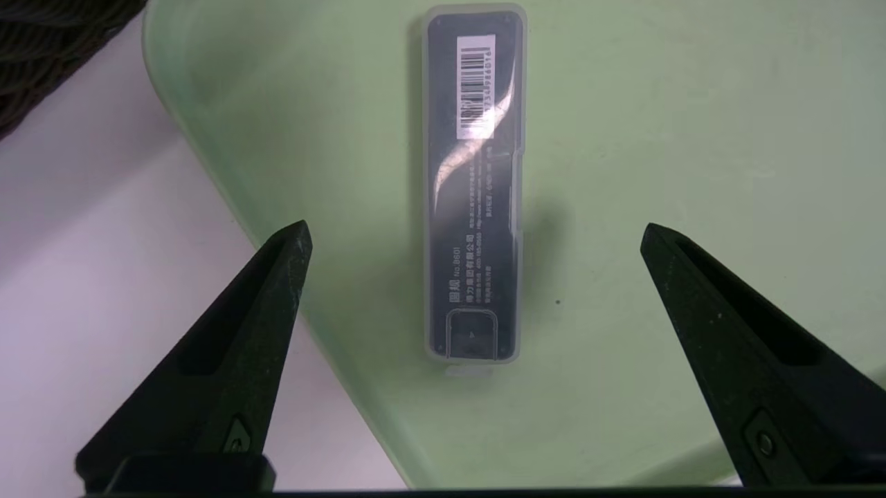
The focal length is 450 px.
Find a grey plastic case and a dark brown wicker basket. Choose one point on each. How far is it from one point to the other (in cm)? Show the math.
Grey plastic case: pixel (475, 33), depth: about 15.0 cm
Dark brown wicker basket: pixel (57, 32), depth: about 15.6 cm
Gap in the image plane: about 14.7 cm
Depth gap = 15.6 - 15.0 = 0.6 cm
Straight-line distance = sqrt(gap in the image plane^2 + depth gap^2) = sqrt(14.7^2 + 0.6^2) = 14.7 cm
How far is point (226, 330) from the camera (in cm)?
8.4
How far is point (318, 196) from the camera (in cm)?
17.9
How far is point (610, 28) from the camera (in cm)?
15.7
